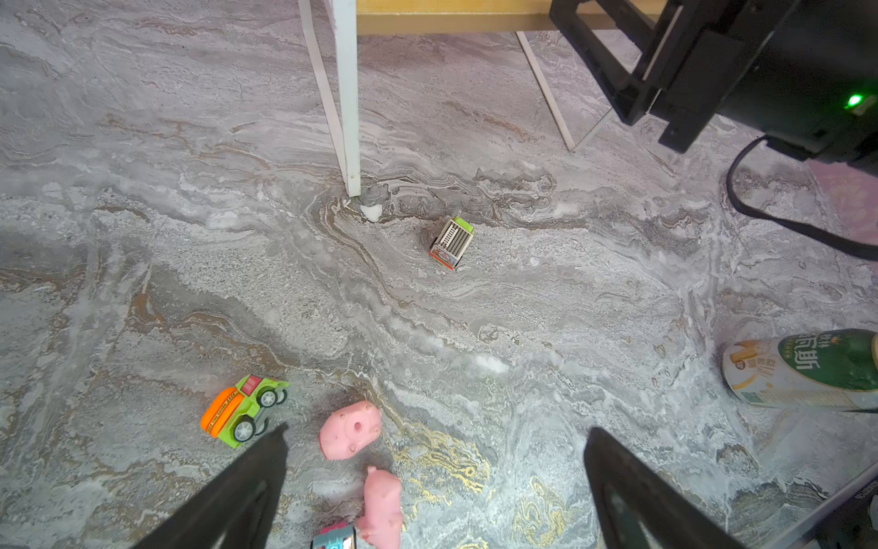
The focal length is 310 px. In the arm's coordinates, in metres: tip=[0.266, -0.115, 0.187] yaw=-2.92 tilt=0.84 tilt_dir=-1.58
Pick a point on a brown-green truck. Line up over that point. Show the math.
Brown-green truck: at (451, 241)
Going straight down, the gripper lands at: (384, 408)
Error right in the image ≈ 0.050 m
Error up in the image ≈ 0.131 m
Image right, in the arm's axes = (cos(yaw), sin(yaw)) = (cos(-2.92), sin(-2.92)) = (-0.976, -0.220)
Image up, in the arm's axes = (-sin(yaw), cos(yaw)) = (0.220, -0.976)
Move = error right × image right + error up × image up = 0.050 × (-0.976, -0.220) + 0.131 × (0.220, -0.976) = (-0.020, -0.139) m
New position = tip + move = (0.266, -0.115) + (-0.020, -0.139) = (0.246, -0.254) m
Distance to move = √((-0.020)² + (-0.139)²) = 0.140 m
Lined up before moving (within 0.02 m)? 0.140 ≥ 0.02, so no
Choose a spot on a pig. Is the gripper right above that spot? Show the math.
Pig: at (350, 430)
Going straight down, the gripper lands at: (384, 408)
Error right in the image ≈ -0.026 m
Error up in the image ≈ -0.012 m
Image right, in the arm's axes = (cos(yaw), sin(yaw)) = (cos(-2.92), sin(-2.92)) = (-0.976, -0.220)
Image up, in the arm's axes = (-sin(yaw), cos(yaw)) = (0.220, -0.976)
Move = error right × image right + error up × image up = -0.026 × (-0.976, -0.220) + (-0.012) × (0.220, -0.976) = (0.023, 0.017) m
New position = tip + move = (0.266, -0.115) + (0.023, 0.017) = (0.289, -0.098) m
Distance to move = √(0.023² + 0.017²) = 0.029 m
Lined up (within 0.02 m)? 0.029 ≥ 0.02, so no
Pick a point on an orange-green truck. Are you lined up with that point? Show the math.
Orange-green truck: at (241, 411)
Going straight down, the gripper lands at: (384, 408)
Error right in the image ≈ -0.099 m
Error up in the image ≈ 0.001 m
Image right, in the arm's axes = (cos(yaw), sin(yaw)) = (cos(-2.92), sin(-2.92)) = (-0.976, -0.220)
Image up, in the arm's axes = (-sin(yaw), cos(yaw)) = (0.220, -0.976)
Move = error right × image right + error up × image up = -0.099 × (-0.976, -0.220) + 0.001 × (0.220, -0.976) = (0.097, 0.021) m
New position = tip + move = (0.266, -0.115) + (0.097, 0.021) = (0.363, -0.094) m
Distance to move = √(0.097² + 0.021²) = 0.099 m
Lined up (within 0.02 m)? 0.099 ≥ 0.02, so no
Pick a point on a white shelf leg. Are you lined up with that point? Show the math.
White shelf leg: at (350, 118)
Going straight down, the gripper lands at: (384, 408)
Error right in the image ≈ -0.042 m
Error up in the image ≈ 0.182 m
Image right, in the arm's axes = (cos(yaw), sin(yaw)) = (cos(-2.92), sin(-2.92)) = (-0.976, -0.220)
Image up, in the arm's axes = (-sin(yaw), cos(yaw)) = (0.220, -0.976)
Move = error right × image right + error up × image up = -0.042 × (-0.976, -0.220) + 0.182 × (0.220, -0.976) = (0.081, -0.168) m
New position = tip + move = (0.266, -0.115) + (0.081, -0.168) = (0.347, -0.283) m
Distance to move = √(0.081² + (-0.168)²) = 0.187 m
Lined up (within 0.02 m)? 0.187 ≥ 0.02, so no
